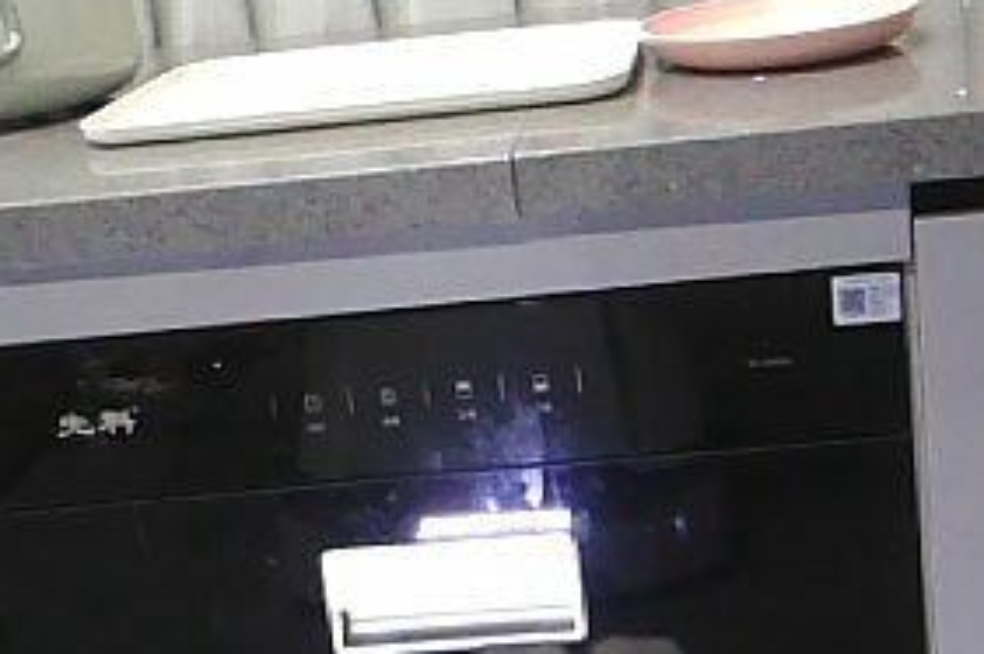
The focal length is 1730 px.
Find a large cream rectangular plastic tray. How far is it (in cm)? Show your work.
Pixel: (166, 110)
Edges: (108, 106), (634, 55)
Span in the image = sqrt((634 - 108)^2 + (106 - 55)^2) = 528 px
True span: about 38.0 cm
Depth = focal length * true span / span in the image = 1730 * 38.0 / 528 = 124.5 cm
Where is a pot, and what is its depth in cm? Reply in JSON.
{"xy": [1, 22], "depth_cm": 122.9}
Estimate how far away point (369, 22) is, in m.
1.634
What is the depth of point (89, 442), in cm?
108.8
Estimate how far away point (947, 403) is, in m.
1.047
